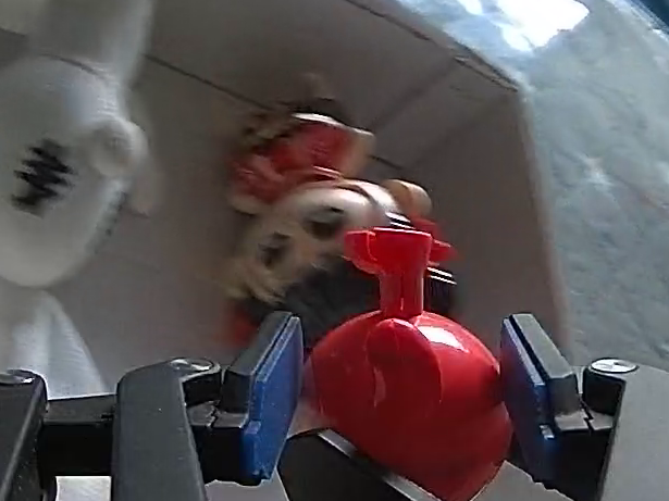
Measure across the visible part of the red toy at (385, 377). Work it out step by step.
Real span ≈ 3.3 cm
Opposite edges: (319, 406), (477, 338)
Span in pixels = √((477 − 319)² + (406 − 338)²) = 172 px
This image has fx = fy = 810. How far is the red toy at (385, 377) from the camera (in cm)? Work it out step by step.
Distance from the camera = focal length × real span / span in pixels = 810 × 3.3 / 172 = 15.5 cm
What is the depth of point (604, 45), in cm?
56.9
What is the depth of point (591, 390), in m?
0.112
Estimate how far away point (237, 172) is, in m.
0.256
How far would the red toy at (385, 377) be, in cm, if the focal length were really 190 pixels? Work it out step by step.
Distance from the camera = focal length × real span / span in pixels = 190 × 3.3 / 172 = 3.6 cm
